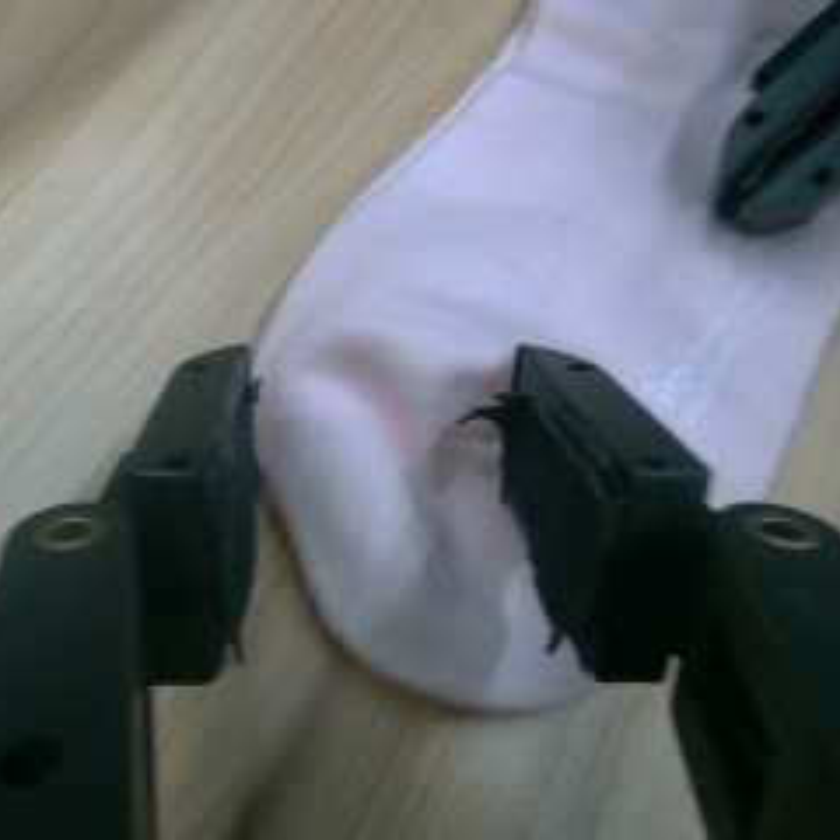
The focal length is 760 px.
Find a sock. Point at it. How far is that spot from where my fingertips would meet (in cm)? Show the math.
Where the fingertips would meet: pixel (396, 433), depth ≈ 11.2 cm
Sock: pixel (537, 236), depth ≈ 13.0 cm
Ahead = object depth − fingertip depth = 13.0 − 11.2 = 1.8 cm
Right of the fingertips ≈ 2.6 cm
Down from the fingertips ≈ -3.3 cm
Total distance = √(ahead² + right² + down²) = √(1.8² + 2.6² + (-3.3)²) = 4.6 cm
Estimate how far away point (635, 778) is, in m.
0.103
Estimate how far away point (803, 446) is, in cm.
13.1
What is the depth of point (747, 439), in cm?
11.9
